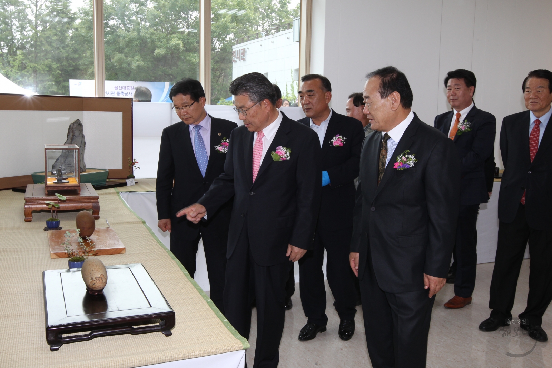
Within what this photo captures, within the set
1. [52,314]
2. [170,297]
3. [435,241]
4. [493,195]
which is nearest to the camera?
[52,314]

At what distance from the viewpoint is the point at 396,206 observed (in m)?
1.89

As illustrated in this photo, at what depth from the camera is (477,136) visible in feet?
11.5

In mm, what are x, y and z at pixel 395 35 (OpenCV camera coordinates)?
(1442, -1784, 5465)

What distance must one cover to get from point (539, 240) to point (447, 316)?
0.92 metres

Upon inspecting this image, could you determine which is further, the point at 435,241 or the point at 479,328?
the point at 479,328

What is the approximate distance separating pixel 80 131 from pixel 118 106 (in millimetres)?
609

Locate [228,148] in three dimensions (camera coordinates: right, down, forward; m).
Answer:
(-0.27, -0.20, 2.53)

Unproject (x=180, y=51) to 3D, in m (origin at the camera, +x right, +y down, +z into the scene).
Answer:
(-1.05, -1.47, 5.03)

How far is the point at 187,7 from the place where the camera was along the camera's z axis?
4.98 m

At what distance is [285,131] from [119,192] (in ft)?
6.07

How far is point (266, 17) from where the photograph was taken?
17.7 feet

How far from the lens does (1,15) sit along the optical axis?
4.25 m

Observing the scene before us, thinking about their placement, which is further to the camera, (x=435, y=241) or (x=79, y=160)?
(x=79, y=160)

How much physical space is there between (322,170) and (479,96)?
428 cm

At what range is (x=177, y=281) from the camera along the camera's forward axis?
1.67 meters

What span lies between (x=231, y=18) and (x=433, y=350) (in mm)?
4037

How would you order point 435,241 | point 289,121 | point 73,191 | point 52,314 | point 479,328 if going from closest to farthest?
point 52,314 → point 435,241 → point 289,121 → point 73,191 → point 479,328

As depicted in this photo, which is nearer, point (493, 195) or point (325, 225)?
point (325, 225)

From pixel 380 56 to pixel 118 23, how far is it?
2.97m

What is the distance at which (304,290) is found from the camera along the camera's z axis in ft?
10.2

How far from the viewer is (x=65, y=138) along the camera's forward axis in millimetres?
3840

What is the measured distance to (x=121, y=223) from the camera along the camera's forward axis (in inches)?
99.6
